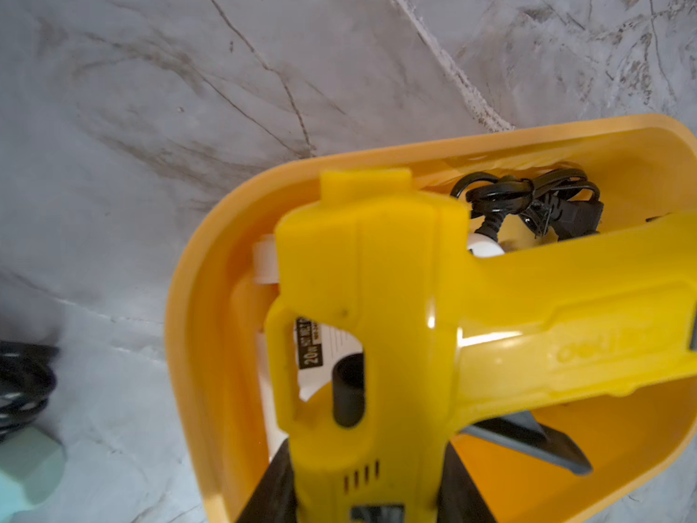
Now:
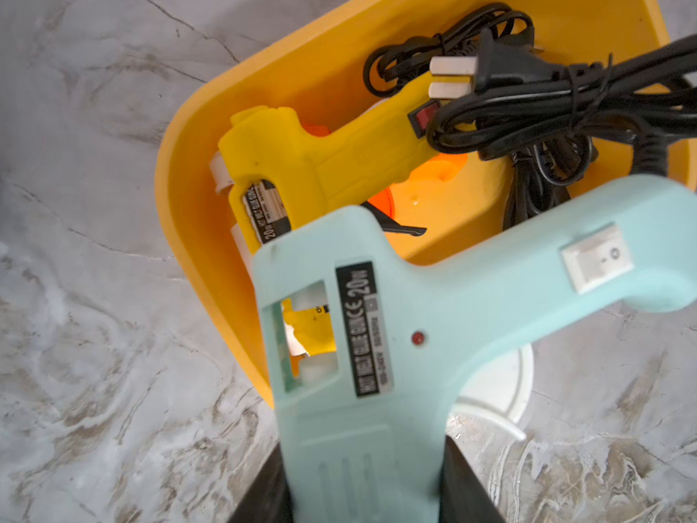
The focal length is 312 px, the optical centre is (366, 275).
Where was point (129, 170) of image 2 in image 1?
[102, 186]
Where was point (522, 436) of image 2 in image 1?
out of view
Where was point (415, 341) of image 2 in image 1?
moved
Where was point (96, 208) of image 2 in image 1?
[27, 223]
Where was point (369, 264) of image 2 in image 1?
moved
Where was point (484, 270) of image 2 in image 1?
moved
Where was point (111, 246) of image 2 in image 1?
[33, 281]
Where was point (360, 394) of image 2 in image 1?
moved
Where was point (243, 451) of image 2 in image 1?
out of view
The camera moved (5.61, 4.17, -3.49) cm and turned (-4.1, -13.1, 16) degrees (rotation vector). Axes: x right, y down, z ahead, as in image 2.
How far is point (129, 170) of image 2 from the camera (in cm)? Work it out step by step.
Match in image 1: (102, 186)
Lens distortion: small
Without the rotation = (102, 186) rotated by (4.1, 13.1, -16) degrees = (189, 234)
Parallax in y = 234 - 170 = 64 px
Pixels from centre = 234 - 275 = -41 px
Depth = (focal length × move down - pixels from centre × move ahead) / parallax = (312 × 4.17 - (-41) × (-3.49)) / 64 = (1301.04 - 143.09) / 64 = 1157.95 / 64 = 18.1 cm
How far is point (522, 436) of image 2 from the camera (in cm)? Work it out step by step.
Match in image 1: out of view, so can't triangulate
Depth by eye ≈ 23.1 cm
